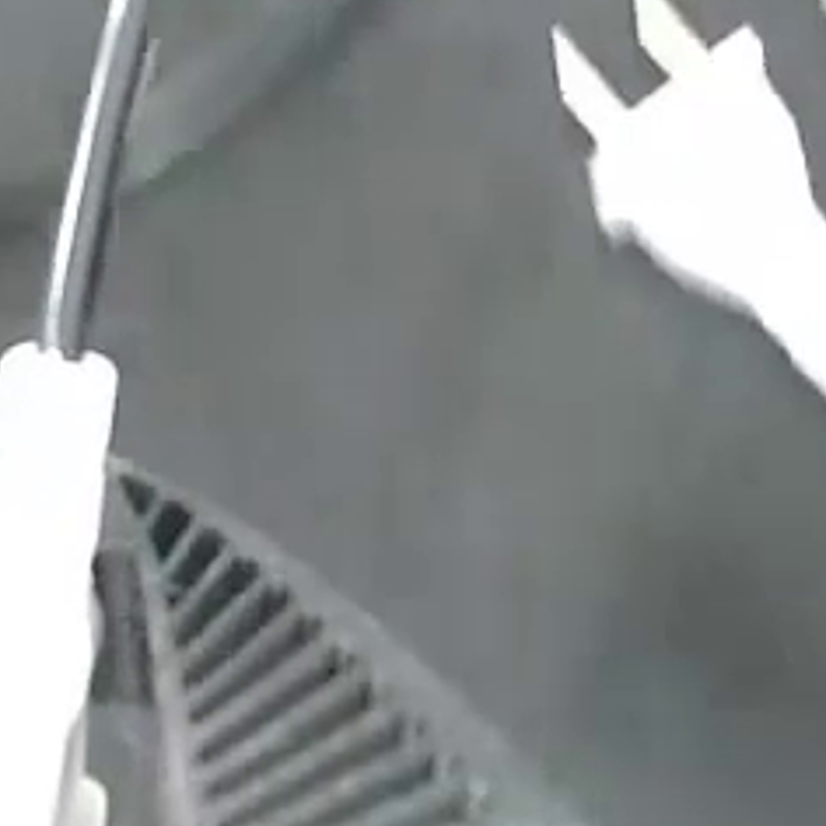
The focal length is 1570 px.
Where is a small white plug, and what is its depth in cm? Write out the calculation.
Position in the image: (694, 169)
Endpoints: (638, 244), (808, 161)
Span in pixels = √((808 - 638)² + (244 - 161)²) = 189 px
Actual span ≈ 2.4 cm
Distance = focal length × actual span / span in pixels = 1570 × 2.4 / 189 = 19.9 cm
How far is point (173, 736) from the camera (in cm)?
10.1
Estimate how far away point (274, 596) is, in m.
0.114
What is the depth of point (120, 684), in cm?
11.7
